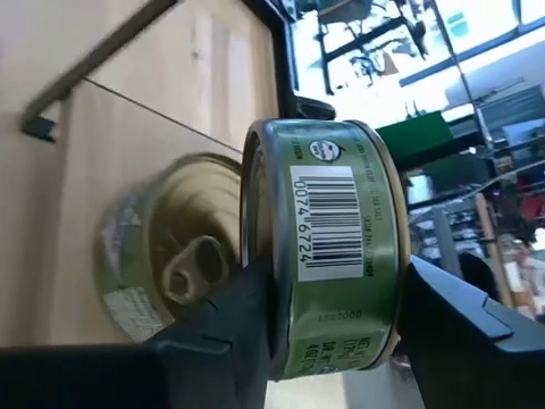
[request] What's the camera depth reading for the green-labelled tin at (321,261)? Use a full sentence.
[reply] From the viewpoint of this photo, the green-labelled tin at (321,261) is 8.7 cm away.
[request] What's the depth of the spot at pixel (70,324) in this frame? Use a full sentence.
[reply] The image puts the spot at pixel (70,324) at a depth of 13.4 cm.
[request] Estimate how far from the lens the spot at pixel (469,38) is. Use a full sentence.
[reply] The spot at pixel (469,38) lies at roughly 333.5 cm from the camera.
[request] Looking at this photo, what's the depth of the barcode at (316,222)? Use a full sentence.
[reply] The distance from the camera to the barcode at (316,222) is 8.8 cm.
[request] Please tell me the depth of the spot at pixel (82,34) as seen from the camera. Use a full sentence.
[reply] Relative to the camera, the spot at pixel (82,34) sits at a depth of 22.7 cm.
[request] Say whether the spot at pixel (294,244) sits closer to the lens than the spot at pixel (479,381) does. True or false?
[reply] False
